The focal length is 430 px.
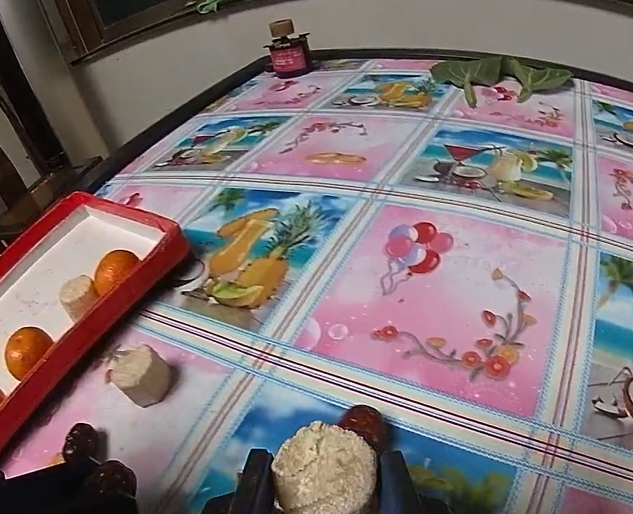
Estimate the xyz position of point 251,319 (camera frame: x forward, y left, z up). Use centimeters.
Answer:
(23.4, 3.6, -3.5)

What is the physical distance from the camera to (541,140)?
0.34 m

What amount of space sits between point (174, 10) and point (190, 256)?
5.559 ft

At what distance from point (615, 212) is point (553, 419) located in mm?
181

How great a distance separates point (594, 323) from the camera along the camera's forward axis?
185 millimetres

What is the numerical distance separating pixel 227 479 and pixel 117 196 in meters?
0.35

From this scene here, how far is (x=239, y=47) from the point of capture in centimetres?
144.1

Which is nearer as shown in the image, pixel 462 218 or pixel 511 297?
pixel 511 297

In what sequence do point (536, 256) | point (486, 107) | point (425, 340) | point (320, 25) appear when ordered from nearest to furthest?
1. point (425, 340)
2. point (536, 256)
3. point (486, 107)
4. point (320, 25)

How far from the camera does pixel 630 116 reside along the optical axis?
1.212 ft

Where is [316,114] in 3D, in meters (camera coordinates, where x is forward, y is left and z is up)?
(0.456, 0.000, 0.161)

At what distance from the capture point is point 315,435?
110 mm

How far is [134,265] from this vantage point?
0.26 metres

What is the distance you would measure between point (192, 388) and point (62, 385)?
10.2cm

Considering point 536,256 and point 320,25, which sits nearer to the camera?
point 536,256

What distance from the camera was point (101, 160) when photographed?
4.693 ft

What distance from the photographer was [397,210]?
0.932ft

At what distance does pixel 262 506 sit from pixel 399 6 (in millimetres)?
1360

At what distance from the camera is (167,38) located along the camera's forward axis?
151.7 cm

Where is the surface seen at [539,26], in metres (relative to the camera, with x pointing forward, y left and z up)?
(0.963, -0.608, 0.698)

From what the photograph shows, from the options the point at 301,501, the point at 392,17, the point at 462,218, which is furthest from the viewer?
the point at 392,17

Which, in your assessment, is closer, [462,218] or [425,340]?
[425,340]

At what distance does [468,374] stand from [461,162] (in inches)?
7.78
